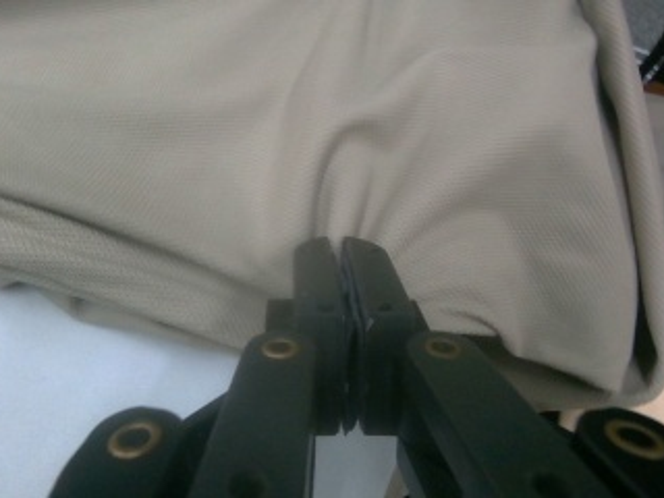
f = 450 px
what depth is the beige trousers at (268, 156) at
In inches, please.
5 in
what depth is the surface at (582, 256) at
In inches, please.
5 in
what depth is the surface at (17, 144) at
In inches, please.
4 in
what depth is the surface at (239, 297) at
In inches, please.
4 in
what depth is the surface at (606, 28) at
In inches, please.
6 in
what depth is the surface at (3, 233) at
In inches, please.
4 in
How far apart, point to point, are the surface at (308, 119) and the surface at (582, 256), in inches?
3 in
